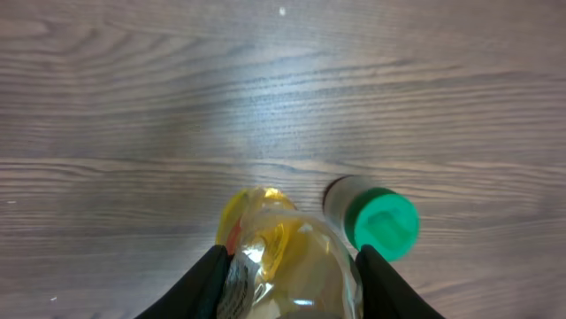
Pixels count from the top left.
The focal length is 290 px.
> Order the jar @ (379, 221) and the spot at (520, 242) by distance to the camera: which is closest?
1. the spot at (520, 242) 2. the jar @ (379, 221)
2.
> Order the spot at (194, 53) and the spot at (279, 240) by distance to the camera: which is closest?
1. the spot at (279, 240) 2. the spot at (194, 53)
1.
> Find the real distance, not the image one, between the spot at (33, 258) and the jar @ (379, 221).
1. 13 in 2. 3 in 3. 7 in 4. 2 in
1.
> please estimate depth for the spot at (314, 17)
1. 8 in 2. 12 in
2.
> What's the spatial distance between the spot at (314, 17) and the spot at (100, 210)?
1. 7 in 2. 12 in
2.
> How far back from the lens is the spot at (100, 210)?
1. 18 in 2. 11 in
2.
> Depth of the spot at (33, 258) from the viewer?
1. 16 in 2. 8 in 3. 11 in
3.
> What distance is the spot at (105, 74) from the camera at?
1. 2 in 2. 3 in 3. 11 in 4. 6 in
3.
